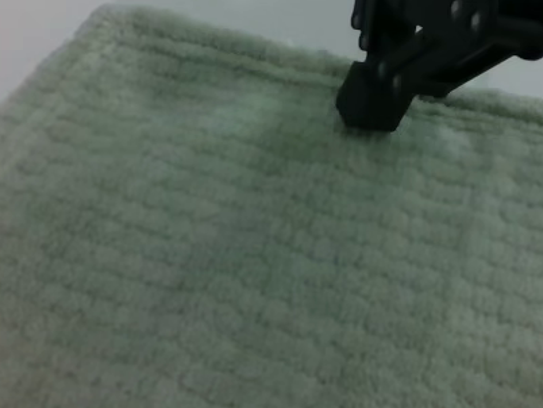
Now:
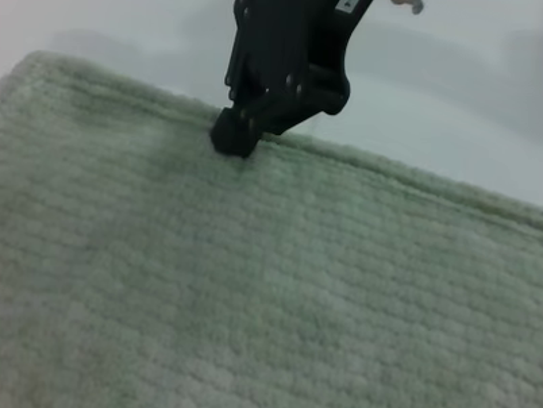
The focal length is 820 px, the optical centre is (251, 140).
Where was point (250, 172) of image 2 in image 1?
[409, 152]
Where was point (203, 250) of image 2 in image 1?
[350, 281]
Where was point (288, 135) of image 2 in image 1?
[461, 93]
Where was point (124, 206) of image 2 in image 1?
[231, 216]
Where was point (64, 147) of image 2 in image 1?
[145, 135]
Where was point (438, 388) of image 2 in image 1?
out of view
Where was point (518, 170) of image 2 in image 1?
out of view
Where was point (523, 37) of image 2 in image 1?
out of view
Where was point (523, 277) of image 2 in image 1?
out of view
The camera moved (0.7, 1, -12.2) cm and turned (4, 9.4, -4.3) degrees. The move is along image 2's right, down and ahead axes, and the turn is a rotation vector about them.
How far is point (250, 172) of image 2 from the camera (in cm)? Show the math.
In image 1: (409, 152)
Lens distortion: small
Corrected for the turn = (409, 152) rotated by (-4, -9.4, 4.3) degrees = (270, 215)
Parallax in y = 215 - 172 = 43 px
Pixels from centre = 215 - 140 = 75 px
Depth = (focal length * move down - pixels from centre * move ahead) / parallax = (820 * 1 - 75 * (-12.2)) / 43 = (820 - (-915)) / 43 = 1735 / 43 = 40.3 cm
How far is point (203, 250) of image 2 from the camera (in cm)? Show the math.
In image 1: (350, 281)
Lens distortion: small
Corrected for the turn = (350, 281) rotated by (-4, -9.4, 4.3) degrees = (202, 342)
Parallax in y = 342 - 250 = 92 px
Pixels from centre = 342 - 140 = 202 px
Depth = (focal length * move down - pixels from centre * move ahead) / parallax = (820 * 1 - 202 * (-12.2)) / 92 = (820 - (-2464.4)) / 92 = 3284.4 / 92 = 35.7 cm
